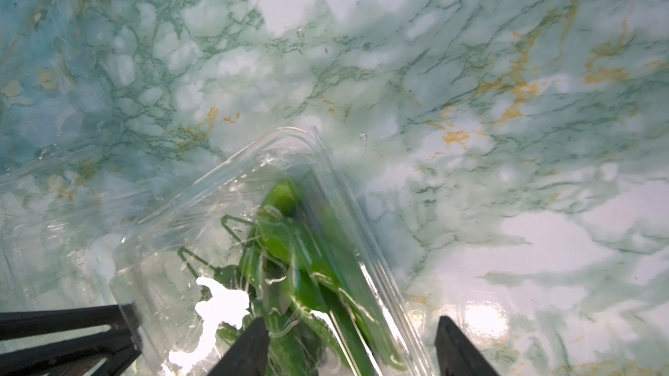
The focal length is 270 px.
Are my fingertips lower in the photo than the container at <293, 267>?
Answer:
Yes.
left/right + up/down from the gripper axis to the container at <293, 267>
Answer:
Left: 1 in, down: 1 in.
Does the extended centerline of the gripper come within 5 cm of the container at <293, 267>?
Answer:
Yes.
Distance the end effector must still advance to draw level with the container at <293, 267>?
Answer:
2 in.
